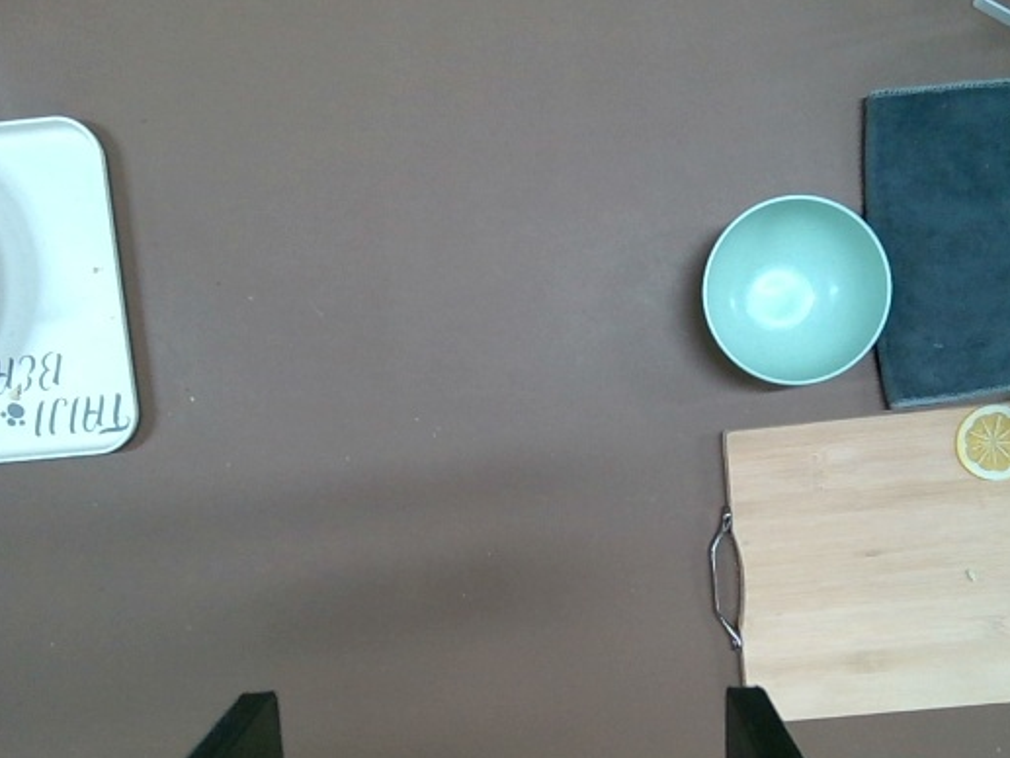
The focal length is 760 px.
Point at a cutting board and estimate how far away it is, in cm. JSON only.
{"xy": [901, 561], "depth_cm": 59.0}
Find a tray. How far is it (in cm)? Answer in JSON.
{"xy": [43, 286], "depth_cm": 59.7}
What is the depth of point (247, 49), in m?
0.581
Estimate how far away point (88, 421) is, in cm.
60.4
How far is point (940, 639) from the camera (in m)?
0.594
